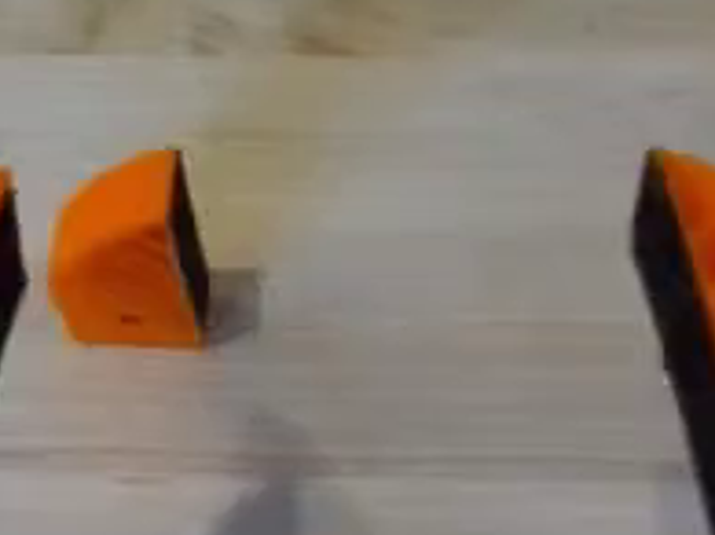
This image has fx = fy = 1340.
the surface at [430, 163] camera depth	0.418 m
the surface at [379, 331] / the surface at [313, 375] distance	0.023 m
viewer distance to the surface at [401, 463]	0.380 m
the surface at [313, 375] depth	0.390 m
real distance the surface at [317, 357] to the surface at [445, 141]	0.082 m
